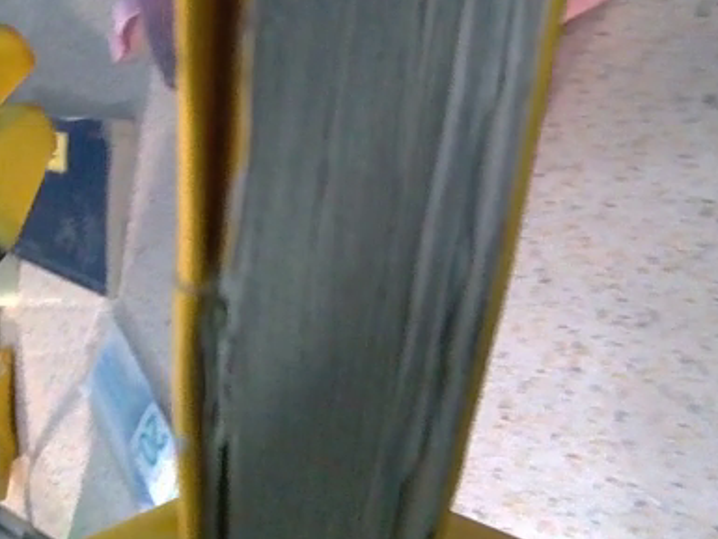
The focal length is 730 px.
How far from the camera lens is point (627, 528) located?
276 mm

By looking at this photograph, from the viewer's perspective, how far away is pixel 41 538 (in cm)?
60.4

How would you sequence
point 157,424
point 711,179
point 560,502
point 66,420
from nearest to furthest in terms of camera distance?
point 711,179 → point 560,502 → point 157,424 → point 66,420

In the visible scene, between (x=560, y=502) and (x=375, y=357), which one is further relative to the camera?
(x=560, y=502)

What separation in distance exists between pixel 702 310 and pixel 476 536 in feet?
0.692

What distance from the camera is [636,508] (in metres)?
0.274

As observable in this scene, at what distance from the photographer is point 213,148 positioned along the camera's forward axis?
0.047m

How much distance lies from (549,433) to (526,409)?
0.042ft

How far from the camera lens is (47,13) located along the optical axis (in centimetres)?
61.7

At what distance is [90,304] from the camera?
552 millimetres

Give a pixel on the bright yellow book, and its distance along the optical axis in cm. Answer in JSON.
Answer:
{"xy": [377, 170], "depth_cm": 4.8}

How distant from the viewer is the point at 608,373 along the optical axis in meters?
0.281

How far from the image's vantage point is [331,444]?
0.052 m

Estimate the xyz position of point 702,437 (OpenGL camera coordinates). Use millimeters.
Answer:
(115, -57, -259)

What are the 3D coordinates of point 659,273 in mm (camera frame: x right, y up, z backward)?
(106, -1, -269)

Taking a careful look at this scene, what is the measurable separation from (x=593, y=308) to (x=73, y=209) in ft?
1.354

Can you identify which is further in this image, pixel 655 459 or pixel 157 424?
pixel 157 424

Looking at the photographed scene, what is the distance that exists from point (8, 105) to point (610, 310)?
0.219 metres
